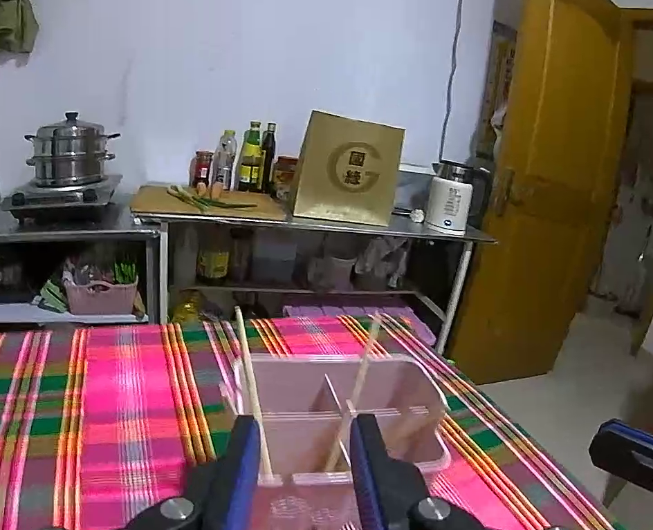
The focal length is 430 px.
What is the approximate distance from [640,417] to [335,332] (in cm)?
213.9

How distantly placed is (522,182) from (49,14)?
1.858 meters

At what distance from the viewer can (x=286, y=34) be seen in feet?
4.644

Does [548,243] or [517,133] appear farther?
[548,243]

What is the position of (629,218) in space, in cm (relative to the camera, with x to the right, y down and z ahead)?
(270.9, -50.4, 310.5)

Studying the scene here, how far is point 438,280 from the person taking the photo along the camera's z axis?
166.7 cm

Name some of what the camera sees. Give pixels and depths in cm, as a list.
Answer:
- yellow wooden door (551, 154): 150.6 cm
- steamer pot (70, 150): 104.4 cm

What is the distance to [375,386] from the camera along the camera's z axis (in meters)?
0.336

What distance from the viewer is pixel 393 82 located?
1600 millimetres

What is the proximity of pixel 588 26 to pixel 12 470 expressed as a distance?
214.7 centimetres

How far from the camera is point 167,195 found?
3.994ft

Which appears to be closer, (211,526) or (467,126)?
(211,526)

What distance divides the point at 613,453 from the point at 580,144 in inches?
71.10

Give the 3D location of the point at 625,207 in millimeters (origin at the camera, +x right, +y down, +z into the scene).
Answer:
(2623, -588, 3050)

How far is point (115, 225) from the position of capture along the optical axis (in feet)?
3.448

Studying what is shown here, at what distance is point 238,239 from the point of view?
4.941ft

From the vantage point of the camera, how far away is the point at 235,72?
1413 mm
